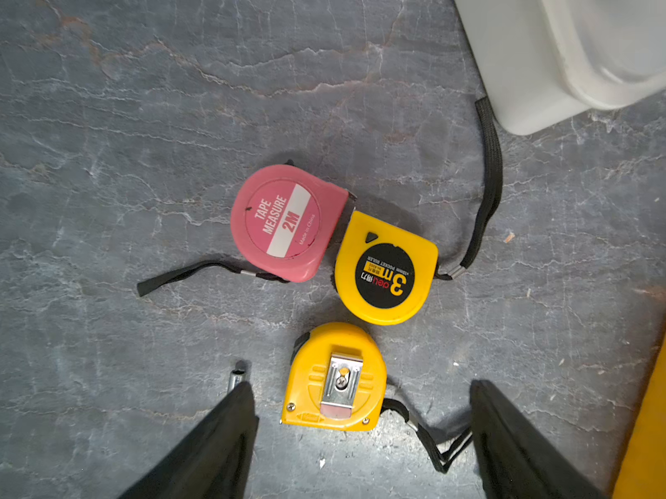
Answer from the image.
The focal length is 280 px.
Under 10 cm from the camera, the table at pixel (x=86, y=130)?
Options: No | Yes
No
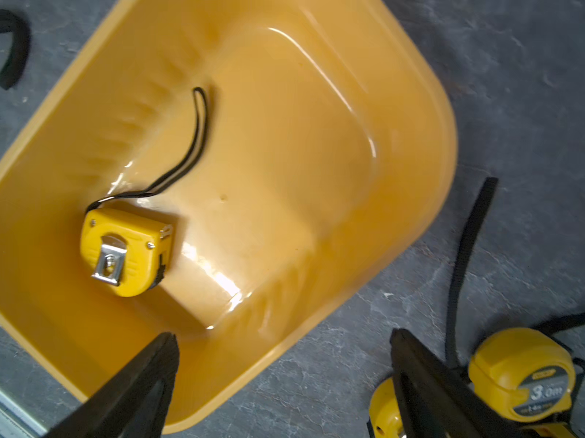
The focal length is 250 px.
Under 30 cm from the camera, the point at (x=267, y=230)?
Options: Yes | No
Yes
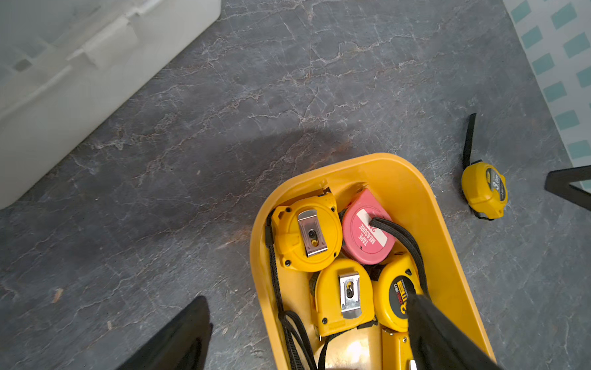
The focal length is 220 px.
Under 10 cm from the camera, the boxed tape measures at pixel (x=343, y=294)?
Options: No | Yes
No
